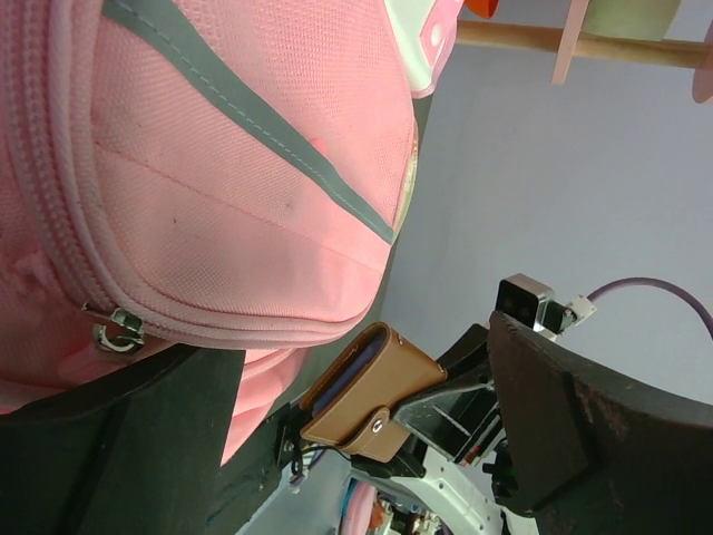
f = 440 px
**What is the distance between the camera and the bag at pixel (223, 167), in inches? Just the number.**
4.8

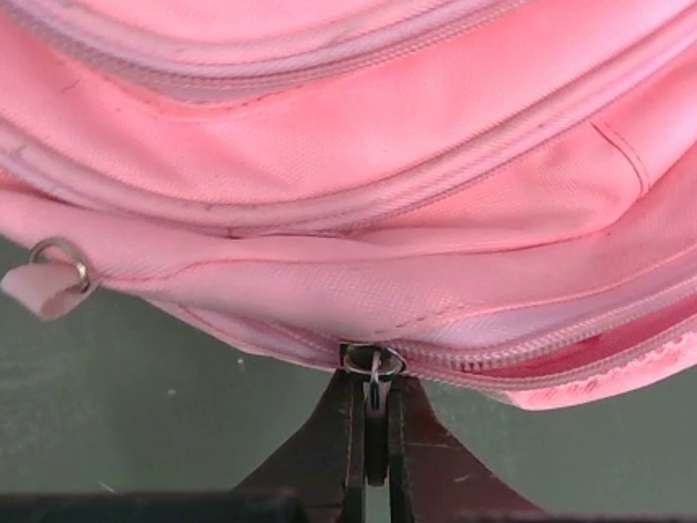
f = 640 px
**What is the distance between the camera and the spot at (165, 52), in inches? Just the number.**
4.8

